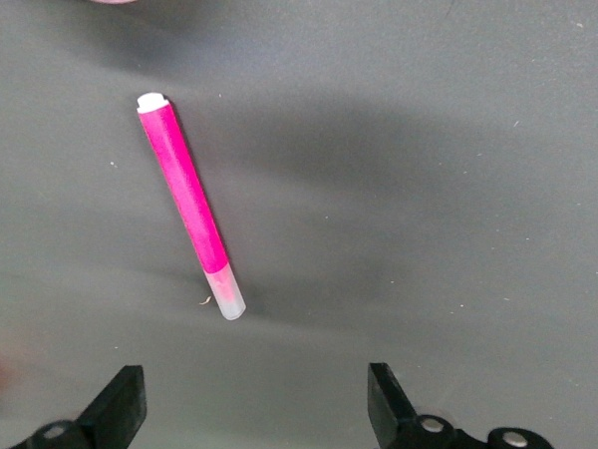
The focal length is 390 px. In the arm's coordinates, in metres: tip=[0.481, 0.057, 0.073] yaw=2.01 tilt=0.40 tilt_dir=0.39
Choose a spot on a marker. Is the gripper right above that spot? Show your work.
Marker: at (186, 206)
Spot straight below the gripper: (267, 281)
Offset right in the picture ≈ -0.038 m
Offset up in the picture ≈ 0.058 m
Picture right, in the arm's axes = (cos(yaw), sin(yaw)) = (cos(2.01), sin(2.01)) = (-0.425, 0.905)
Picture up, in the arm's axes = (-sin(yaw), cos(yaw)) = (-0.905, -0.425)
Move = offset right × picture right + offset up × picture up = -0.038 × (-0.425, 0.905) + 0.058 × (-0.905, -0.425) = (-0.036, -0.059) m
New position = tip + move = (0.481, 0.057) + (-0.036, -0.059) = (0.445, -0.002) m
Distance to move = √((-0.036)² + (-0.059)²) = 0.069 m
Lined up (within 0.02 m)? 0.069 ≥ 0.02, so no
